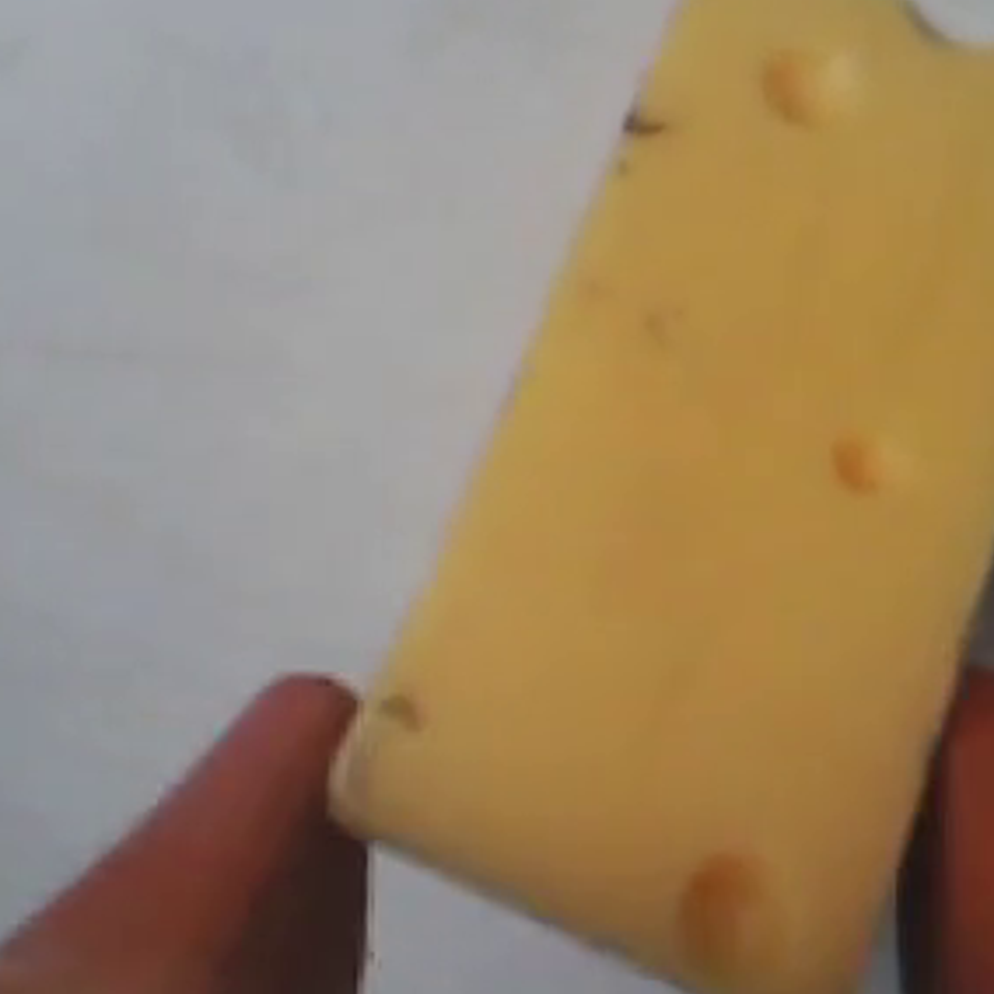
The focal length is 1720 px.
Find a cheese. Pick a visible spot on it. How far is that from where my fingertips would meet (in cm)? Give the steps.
Where the fingertips would meet: at (648, 806), depth ≈ 12.0 cm
Cheese: at (656, 701), depth ≈ 10.3 cm
Forward = object depth - fingertip depth = 10.3 - 12.0 = -1.7 cm
Right of the fingertips ≈ 0.1 cm
Down from the fingertips ≈ -1.1 cm
Total distance = √(forward² + right² + down²) = √((-1.7)² + 0.1² + (-1.1)²) = 2.0 cm
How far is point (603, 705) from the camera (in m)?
0.103
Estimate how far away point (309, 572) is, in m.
0.157
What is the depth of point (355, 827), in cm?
9.8
